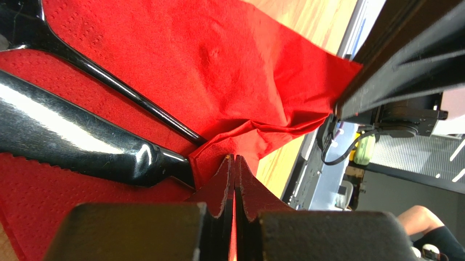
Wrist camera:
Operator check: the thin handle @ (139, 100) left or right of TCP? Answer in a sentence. Relative to the gripper, the thin handle @ (139, 100) is on the left.
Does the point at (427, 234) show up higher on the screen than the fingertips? No.
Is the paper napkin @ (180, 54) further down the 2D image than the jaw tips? No.
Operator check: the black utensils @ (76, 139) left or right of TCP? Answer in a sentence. Relative to the gripper, the black utensils @ (76, 139) is on the left.
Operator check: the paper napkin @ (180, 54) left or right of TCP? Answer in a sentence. Relative to the gripper, the paper napkin @ (180, 54) is on the left.
